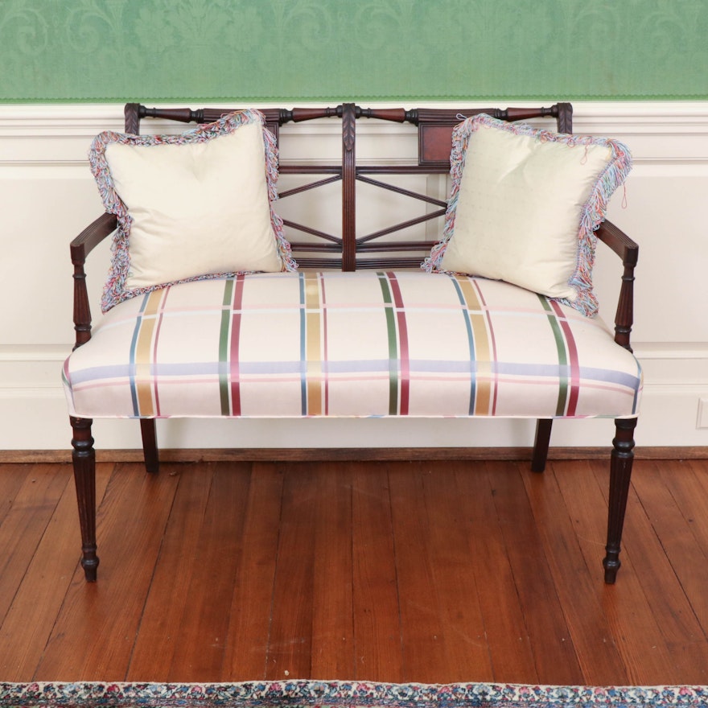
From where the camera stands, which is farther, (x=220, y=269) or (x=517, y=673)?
(x=220, y=269)

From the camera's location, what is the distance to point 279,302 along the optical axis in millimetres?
1833

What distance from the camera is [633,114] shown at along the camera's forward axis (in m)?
2.17

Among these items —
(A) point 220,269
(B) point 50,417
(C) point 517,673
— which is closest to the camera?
(C) point 517,673

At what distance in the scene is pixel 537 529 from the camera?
2057 millimetres

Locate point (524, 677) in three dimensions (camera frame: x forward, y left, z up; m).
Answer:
(1.60, -0.30, -0.58)

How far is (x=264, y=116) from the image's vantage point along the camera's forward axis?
2055 millimetres

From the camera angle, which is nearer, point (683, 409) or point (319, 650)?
point (319, 650)

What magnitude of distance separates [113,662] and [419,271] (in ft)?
3.54

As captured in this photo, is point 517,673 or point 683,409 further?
point 683,409

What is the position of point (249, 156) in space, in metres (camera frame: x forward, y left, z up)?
(1.96, 0.23, 0.43)

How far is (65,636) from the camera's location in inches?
67.1

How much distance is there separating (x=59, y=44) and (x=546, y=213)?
1211mm

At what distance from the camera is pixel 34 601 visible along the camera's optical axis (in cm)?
181

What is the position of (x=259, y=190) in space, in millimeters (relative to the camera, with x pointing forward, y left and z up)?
(1964, 206, 357)

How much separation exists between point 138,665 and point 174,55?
4.49ft

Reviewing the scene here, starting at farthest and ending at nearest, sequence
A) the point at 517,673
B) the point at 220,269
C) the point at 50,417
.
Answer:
the point at 50,417, the point at 220,269, the point at 517,673

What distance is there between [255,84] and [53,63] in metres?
0.48

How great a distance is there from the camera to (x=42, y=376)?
236 centimetres

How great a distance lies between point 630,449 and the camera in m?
1.77

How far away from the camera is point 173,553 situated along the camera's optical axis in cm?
197

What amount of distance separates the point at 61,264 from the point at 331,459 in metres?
0.85

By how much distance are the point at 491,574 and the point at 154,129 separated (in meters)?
1.31
